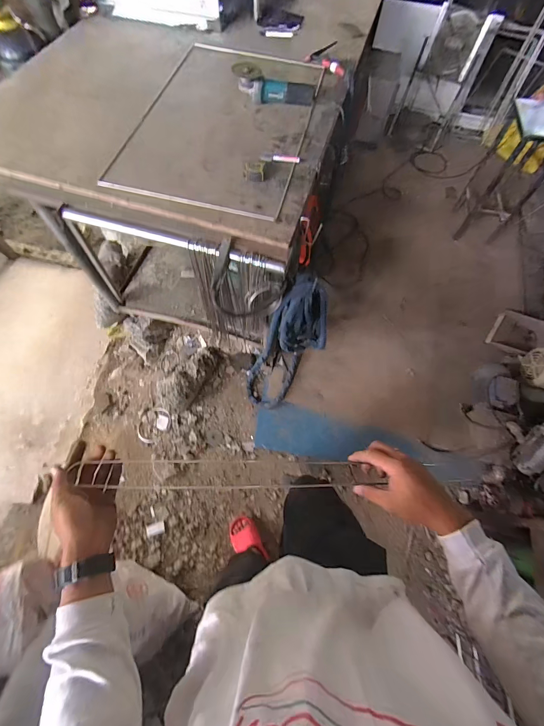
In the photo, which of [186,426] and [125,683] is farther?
[186,426]

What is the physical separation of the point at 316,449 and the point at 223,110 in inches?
56.25

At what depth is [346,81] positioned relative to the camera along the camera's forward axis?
1209 millimetres

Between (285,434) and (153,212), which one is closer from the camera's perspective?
(153,212)

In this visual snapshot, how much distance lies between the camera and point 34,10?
1.393 metres

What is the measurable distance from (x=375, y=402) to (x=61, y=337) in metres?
1.990

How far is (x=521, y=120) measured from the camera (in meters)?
1.434

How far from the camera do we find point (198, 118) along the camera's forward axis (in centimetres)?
111.6

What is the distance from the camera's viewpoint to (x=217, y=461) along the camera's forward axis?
1.454 m

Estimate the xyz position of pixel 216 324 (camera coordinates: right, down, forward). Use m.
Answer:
(-0.218, -0.152, 1.203)

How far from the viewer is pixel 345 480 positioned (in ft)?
4.625

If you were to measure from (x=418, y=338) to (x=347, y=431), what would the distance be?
651 mm

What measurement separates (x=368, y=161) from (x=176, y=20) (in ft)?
3.938

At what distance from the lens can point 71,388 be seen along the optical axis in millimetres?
1838

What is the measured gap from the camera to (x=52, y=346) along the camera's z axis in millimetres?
1960

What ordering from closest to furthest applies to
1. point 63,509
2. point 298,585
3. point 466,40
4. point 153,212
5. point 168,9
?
point 63,509 < point 298,585 < point 153,212 < point 168,9 < point 466,40

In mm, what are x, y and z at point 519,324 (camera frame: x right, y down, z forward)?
(1320, -206, 1631)

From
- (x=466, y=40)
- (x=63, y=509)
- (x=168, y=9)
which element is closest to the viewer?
(x=63, y=509)

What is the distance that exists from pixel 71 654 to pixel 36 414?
1845 millimetres

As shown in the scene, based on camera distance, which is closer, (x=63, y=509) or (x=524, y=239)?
(x=63, y=509)

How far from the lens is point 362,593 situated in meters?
0.463

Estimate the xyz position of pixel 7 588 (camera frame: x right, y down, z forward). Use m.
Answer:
(-0.724, 0.617, 0.836)

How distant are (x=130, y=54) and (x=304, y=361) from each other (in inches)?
58.67
